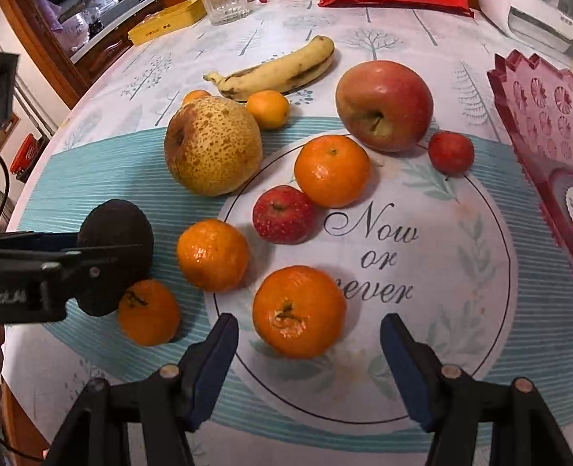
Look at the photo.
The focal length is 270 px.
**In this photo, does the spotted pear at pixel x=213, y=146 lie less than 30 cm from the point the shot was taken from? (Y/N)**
Y.

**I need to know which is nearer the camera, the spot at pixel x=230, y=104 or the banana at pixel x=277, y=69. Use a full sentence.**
Of the two, the spot at pixel x=230, y=104 and the banana at pixel x=277, y=69, the one nearest the camera is the spot at pixel x=230, y=104.

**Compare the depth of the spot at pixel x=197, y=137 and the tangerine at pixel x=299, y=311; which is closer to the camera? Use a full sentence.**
Weighing the spot at pixel x=197, y=137 against the tangerine at pixel x=299, y=311 for camera distance, the nearer is the tangerine at pixel x=299, y=311.

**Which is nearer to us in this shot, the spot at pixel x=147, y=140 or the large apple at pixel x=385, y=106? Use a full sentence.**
Between the spot at pixel x=147, y=140 and the large apple at pixel x=385, y=106, the lens is nearest to the large apple at pixel x=385, y=106.

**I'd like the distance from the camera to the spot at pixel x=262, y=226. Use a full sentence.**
The spot at pixel x=262, y=226 sits 14.8 cm from the camera.

